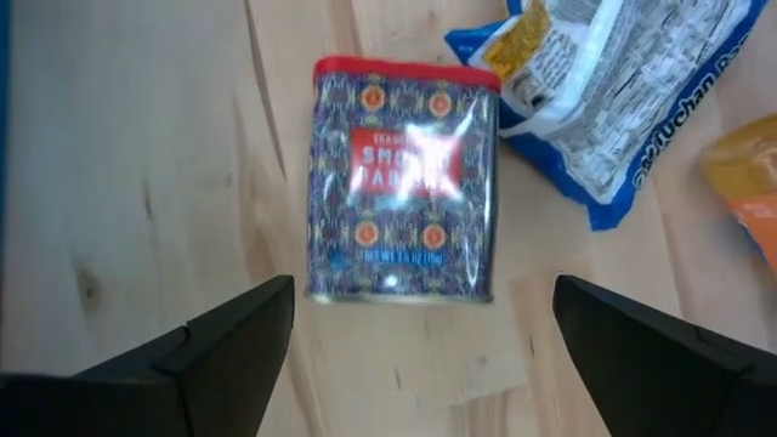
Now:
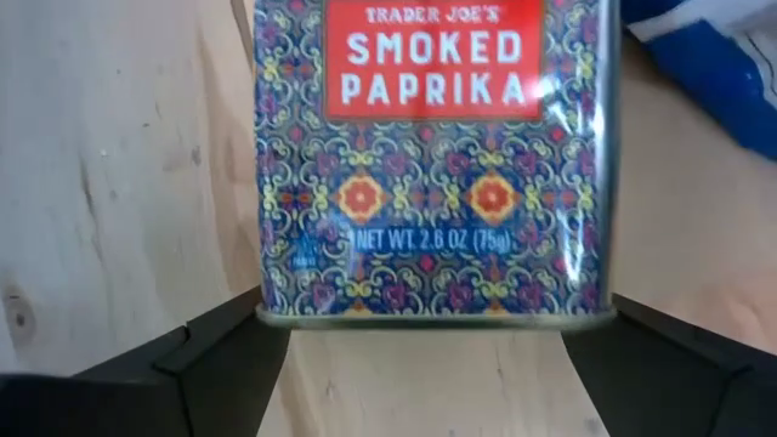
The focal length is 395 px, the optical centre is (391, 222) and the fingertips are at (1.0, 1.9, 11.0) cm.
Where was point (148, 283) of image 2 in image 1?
[189, 265]
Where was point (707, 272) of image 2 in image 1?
[546, 266]
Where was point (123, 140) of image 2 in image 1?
[176, 165]
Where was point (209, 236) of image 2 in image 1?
[234, 233]
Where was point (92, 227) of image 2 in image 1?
[150, 228]
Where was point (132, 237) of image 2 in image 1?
[179, 233]
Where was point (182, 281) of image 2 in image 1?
[214, 264]
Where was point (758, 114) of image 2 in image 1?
[566, 180]
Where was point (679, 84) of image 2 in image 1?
[531, 158]
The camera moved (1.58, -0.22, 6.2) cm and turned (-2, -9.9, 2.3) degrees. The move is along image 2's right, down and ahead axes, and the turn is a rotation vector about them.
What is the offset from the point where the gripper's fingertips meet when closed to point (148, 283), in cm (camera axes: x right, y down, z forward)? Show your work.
In image 1: (189, 265)
Lens distortion: small
Corrected for the turn = (189, 265) rotated by (2, 9.9, -2.3) degrees = (271, 255)
Parallax in x = 271 - 148 = 123 px
Pixels from centre = 271 - 391 = -120 px
Depth = (focal length × move right - pixels from centre × move ahead) / parallax = (395 × 1.58 - (-120) × 6.2) / 123 = (624.1 - (-744)) / 123 = 1368.1 / 123 = 11.1 cm
Right of the camera = (x - centre x) × depth / focal length = (148 - 391) × 11.1 / 395 = -6.8 cm
Down from the camera = (y - centre y) × depth / focal length = (283 - 222) × 11.1 / 395 = 1.7 cm
From the fingertips = (right, down, depth) - fingertips = (-6.8, 1.7, 11.1) - (1.0, 1.9, 11.0) = (-7.8, -0.2, 0.1) cm
Between the fingers? no
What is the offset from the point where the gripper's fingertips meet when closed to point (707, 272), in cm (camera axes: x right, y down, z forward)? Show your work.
In image 1: (546, 266)
Lens distortion: small
Corrected for the turn = (546, 266) rotated by (2, 9.9, -2.3) degrees = (632, 247)
Parallax in x = 632 - 707 = -75 px
Pixels from centre = 632 - 391 = 241 px
Depth = (focal length × move right - pixels from centre × move ahead) / parallax = (395 × 1.58 - 241 × 6.2) / (-75) = (624.1 - 1494.2) / (-75) = -870.1 / (-75) = 11.6 cm
Right of the camera = (x - centre x) × depth / focal length = (707 - 391) × 11.6 / 395 = 9.3 cm
Down from the camera = (y - centre y) × depth / focal length = (272 - 222) × 11.6 / 395 = 1.5 cm
From the fingertips = (right, down, depth) - fingertips = (9.3, 1.5, 11.6) - (1.0, 1.9, 11.0) = (8.3, -0.4, 0.6) cm
Between the fingers? no
